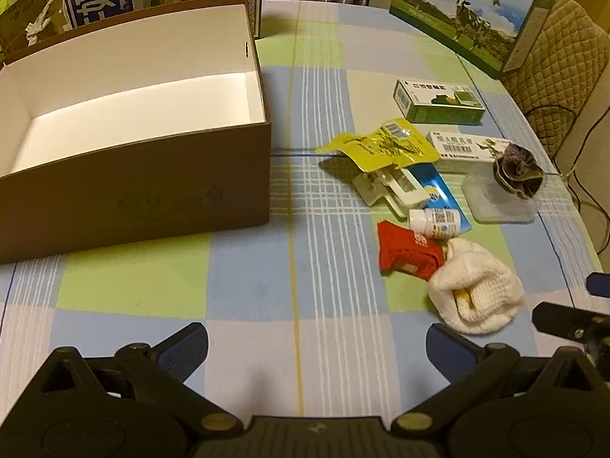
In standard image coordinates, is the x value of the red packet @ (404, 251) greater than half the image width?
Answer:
Yes
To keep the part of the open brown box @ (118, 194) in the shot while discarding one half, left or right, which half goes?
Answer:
Right
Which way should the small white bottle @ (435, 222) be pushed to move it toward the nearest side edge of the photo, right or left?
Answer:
Right
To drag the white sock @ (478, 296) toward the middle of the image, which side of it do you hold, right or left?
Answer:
Left
